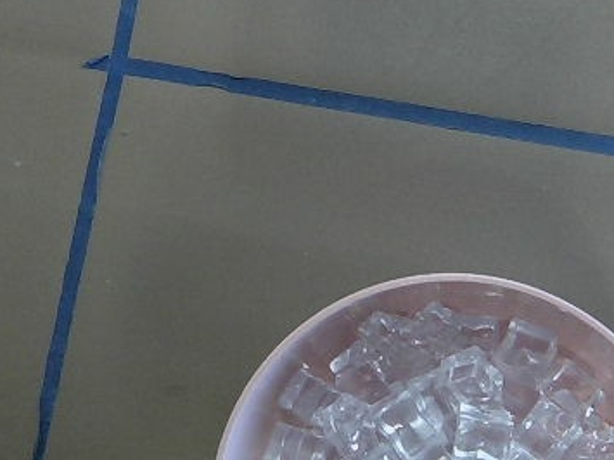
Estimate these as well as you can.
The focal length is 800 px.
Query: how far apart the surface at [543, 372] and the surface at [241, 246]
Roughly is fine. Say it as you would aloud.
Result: seventeen centimetres
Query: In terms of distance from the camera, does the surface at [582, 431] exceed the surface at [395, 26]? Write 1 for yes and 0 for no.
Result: 0
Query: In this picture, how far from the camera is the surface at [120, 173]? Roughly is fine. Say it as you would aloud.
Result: forty-five centimetres
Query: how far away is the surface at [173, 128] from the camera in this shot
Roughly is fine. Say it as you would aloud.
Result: forty-five centimetres
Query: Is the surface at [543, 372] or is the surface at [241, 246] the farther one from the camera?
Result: the surface at [241, 246]
